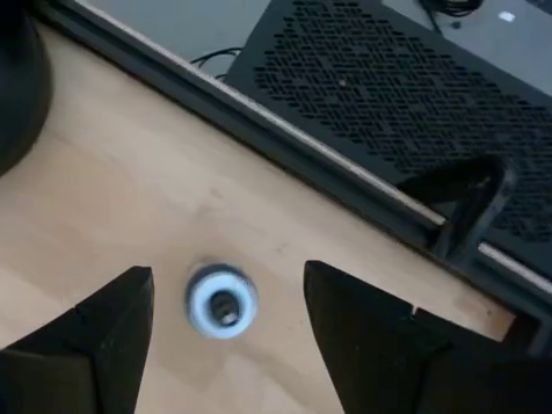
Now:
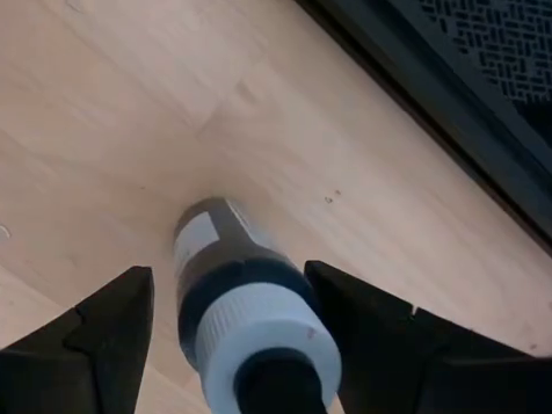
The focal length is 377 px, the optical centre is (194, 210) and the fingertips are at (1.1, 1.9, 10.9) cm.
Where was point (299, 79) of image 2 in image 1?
[246, 181]
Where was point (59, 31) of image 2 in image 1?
[109, 175]
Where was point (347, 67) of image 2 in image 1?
[273, 171]
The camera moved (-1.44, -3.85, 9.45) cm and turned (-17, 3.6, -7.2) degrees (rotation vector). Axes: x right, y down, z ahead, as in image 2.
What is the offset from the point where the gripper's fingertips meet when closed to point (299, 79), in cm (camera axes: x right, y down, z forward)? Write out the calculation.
Same point in image 1: (246, 181)
Lens distortion: small
Without the rotation = (246, 181) rotated by (17, -3.6, 7.2) degrees = (235, 69)
Shift in x = 235 − 299 = -64 px
Pixels from centre = 235 − 194 = 41 px
Depth = (focal length × move right − pixels from centre × move ahead) / shift = (377 × (-1.44) − 41 × 9.45) / (-64) = (-542.88 − 387.45) / (-64) = -930.33 / (-64) = 14.5 cm
Right of the camera = (x − centre x) × depth / focal length = (299 − 194) × 14.5 / 377 = 4.0 cm
Down from the camera = (y − centre y) × depth / focal length = (79 − 210) × 14.5 / 377 = -5.0 cm
From the fingertips = (right, down, depth) − fingertips = (4.0, -5.0, 14.5) − (1.1, 1.9, 10.9) = (2.9, -6.9, 3.6) cm
Between the fingers? no
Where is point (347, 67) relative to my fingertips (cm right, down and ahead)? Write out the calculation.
Same point in image 1: (273, 171)
Lens distortion: small
Without the rotation = (273, 171) rotated by (17, -3.6, 7.2) degrees = (265, 62)
Shift in x = 265 − 347 = -82 px
Pixels from centre = 265 − 194 = 71 px
Depth = (focal length × move right − pixels from centre × move ahead) / shift = (377 × (-1.44) − 71 × 9.45) / (-82) = (-542.88 − 670.95) / (-82) = -1213.83 / (-82) = 14.8 cm
Right of the camera = (x − centre x) × depth / focal length = (347 − 194) × 14.8 / 377 = 6.0 cm
Down from the camera = (y − centre y) × depth / focal length = (67 − 210) × 14.8 / 377 = -5.6 cm
From the fingertips = (right, down, depth) − fingertips = (6.0, -5.6, 14.8) − (1.1, 1.9, 10.9) = (4.9, -7.5, 3.9) cm
Between the fingers? no
